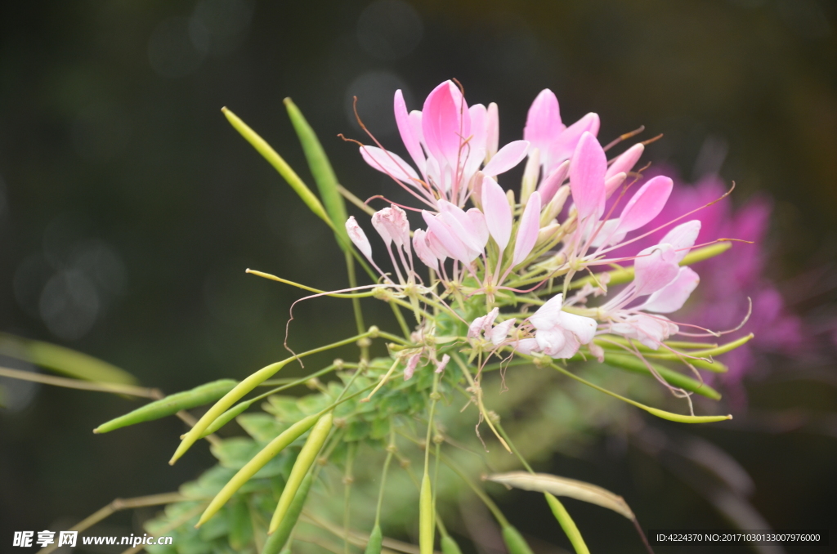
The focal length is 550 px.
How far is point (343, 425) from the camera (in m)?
0.20
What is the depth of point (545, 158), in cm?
21.1
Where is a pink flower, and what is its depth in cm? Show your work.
Location: (446, 145)
Opposite edges: (360, 154), (525, 140)
Span in pixels = √((525 - 360)² + (154 - 140)²) = 166 px
True span ≈ 5.7 cm
Distance = focal length · true span / span in pixels = 550 · 5.7 / 166 = 18.9 cm
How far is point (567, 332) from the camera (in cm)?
16.5
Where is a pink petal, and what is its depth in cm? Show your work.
Location: (588, 177)
Opposite edges: (588, 132), (588, 216)
Span in pixels = 216 - 132 = 84 px
True span ≈ 2.7 cm
Distance = focal length · true span / span in pixels = 550 · 2.7 / 84 = 17.7 cm
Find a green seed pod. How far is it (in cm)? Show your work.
Location: (172, 404)
Opposite edges: (93, 431), (237, 382)
Span in pixels = √((237 - 93)² + (431 - 382)²) = 152 px
True span ≈ 4.8 cm
Distance = focal length · true span / span in pixels = 550 · 4.8 / 152 = 17.4 cm
